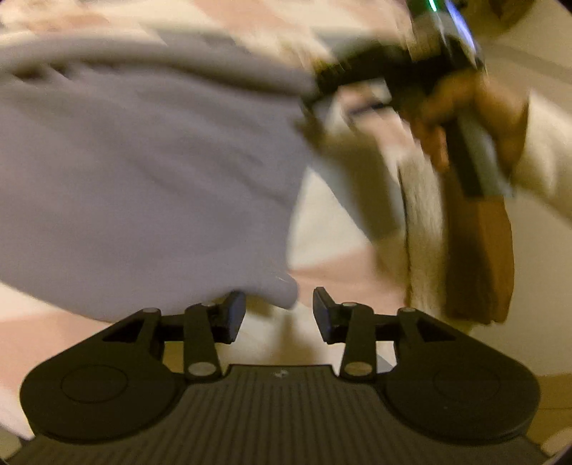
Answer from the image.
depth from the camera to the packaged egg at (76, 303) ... Not in view
